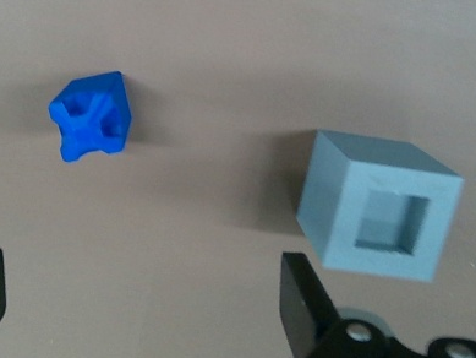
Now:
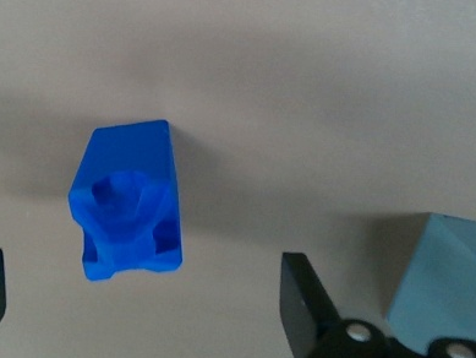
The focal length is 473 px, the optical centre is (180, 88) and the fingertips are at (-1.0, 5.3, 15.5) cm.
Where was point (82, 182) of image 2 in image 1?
[58, 100]
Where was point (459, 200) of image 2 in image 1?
[337, 119]
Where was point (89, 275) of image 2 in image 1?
[64, 157]
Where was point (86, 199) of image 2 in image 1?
[60, 108]
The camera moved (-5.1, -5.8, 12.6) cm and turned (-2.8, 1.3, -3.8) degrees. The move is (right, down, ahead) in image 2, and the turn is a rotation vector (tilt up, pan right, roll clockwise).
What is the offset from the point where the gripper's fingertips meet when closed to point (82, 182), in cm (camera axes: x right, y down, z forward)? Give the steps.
Same point in image 1: (58, 100)
Lens distortion: small
With the camera's turn undone = (58, 100) rotated by (2.8, -1.3, 3.8) degrees = (47, 68)
Shift in y = 68 − 182 = -114 px
Pixels from centre = 68 − 88 = -20 px
Depth = (focal length × move down − pixels from centre × move ahead) / shift = (473 × (-5.8) − (-20) × 12.6) / (-114) = (-2743.4 − (-252)) / (-114) = -2491.4 / (-114) = 21.9 cm
Right of the camera = (x − centre x) × depth / focal length = (82 − 180) × 21.9 / 473 = -4.5 cm
Down from the camera = (y − centre y) × depth / focal length = (182 − 88) × 21.9 / 473 = 4.4 cm
Offset = (right, down, depth) − fingertips = (-4.5, 4.4, 21.9) − (-1.0, 5.3, 15.5) = (-3.5, -0.9, 6.4) cm
Between the fingers? no
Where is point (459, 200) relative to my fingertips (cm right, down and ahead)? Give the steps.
Same point in image 1: (337, 119)
Lens distortion: small
With the camera's turn undone = (337, 119) rotated by (2.8, -1.3, 3.8) degrees = (323, 106)
Shift in x = 323 − 459 = -136 px
Pixels from centre = 323 − 180 = 143 px
Depth = (focal length × move right − pixels from centre × move ahead) / shift = (473 × (-5.1) − 143 × 12.6) / (-136) = (-2412.3 − 1801.8) / (-136) = -4214.1 / (-136) = 31.0 cm
Right of the camera ≈ 18.5 cm
Down from the camera ≈ 7.4 cm
Offset = (right, down, depth) − fingertips = (18.5, 7.4, 31.0) − (-1.0, 5.3, 15.5) = (19.5, 2.1, 15.5) cm
Between the fingers? no
